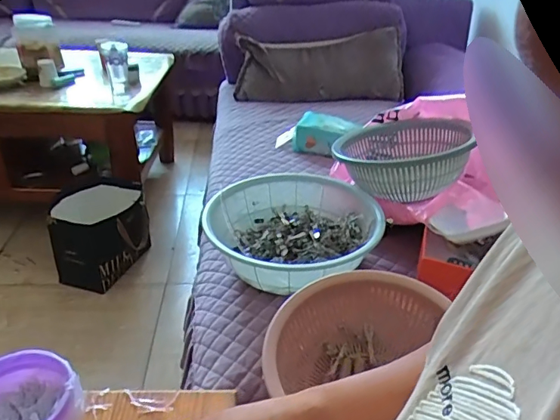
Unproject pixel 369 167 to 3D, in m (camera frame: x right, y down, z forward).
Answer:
(0.157, -0.075, 0.852)

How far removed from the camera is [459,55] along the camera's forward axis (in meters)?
1.806

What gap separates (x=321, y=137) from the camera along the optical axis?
1316 mm

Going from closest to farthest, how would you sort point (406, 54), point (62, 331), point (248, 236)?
1. point (248, 236)
2. point (62, 331)
3. point (406, 54)

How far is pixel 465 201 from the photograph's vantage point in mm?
1000

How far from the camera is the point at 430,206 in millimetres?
898

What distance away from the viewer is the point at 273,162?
128.1 cm

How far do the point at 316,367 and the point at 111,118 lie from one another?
1054 millimetres

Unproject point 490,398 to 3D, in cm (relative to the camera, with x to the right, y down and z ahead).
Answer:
(10.1, 9.1, 23.3)

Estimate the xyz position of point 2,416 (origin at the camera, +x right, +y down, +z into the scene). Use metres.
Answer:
(-0.292, 0.218, 0.509)

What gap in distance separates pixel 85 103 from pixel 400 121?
0.959 meters

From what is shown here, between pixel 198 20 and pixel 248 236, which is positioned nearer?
pixel 248 236

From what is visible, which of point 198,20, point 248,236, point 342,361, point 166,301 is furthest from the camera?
point 198,20

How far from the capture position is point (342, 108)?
1.539 meters

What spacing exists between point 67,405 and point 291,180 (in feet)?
2.095

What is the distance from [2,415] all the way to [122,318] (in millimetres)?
915

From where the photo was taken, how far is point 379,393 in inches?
14.45

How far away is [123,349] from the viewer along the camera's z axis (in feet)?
4.251

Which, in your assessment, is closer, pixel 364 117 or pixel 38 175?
pixel 364 117

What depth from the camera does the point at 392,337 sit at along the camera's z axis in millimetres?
744

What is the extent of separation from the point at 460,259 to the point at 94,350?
3.080ft

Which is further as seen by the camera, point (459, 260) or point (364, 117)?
point (364, 117)

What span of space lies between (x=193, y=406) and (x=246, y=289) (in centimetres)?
32.0
